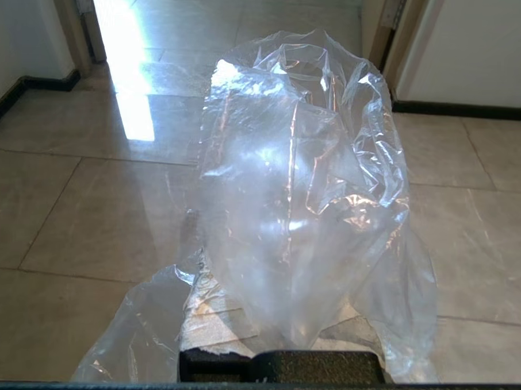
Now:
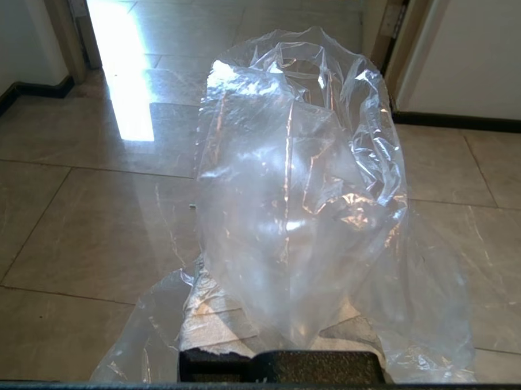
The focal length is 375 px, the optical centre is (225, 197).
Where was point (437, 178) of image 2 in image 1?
[438, 164]
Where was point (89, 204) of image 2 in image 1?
[101, 192]
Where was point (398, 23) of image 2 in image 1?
[398, 15]
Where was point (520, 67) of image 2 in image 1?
[515, 55]
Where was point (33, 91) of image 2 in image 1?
[40, 84]
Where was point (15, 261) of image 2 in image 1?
[32, 246]
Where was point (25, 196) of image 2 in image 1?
[38, 185]
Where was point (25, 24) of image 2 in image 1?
[33, 18]
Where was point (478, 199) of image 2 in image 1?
[477, 183]
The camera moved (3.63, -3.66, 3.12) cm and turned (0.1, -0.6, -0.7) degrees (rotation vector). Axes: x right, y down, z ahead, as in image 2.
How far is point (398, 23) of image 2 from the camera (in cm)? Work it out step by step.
Same point in image 1: (398, 15)
Lens distortion: small
Corrected for the turn = (398, 15) rotated by (-0.1, 0.6, 0.7) degrees = (405, 17)
Shift in x = 405 - 398 = 7 px, too small to triangulate
Depth by eye ≈ 122.2 cm
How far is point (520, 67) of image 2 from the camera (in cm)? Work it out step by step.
Same point in image 1: (515, 55)
Lens distortion: too large to triangulate
Depth by eye ≈ 111.1 cm
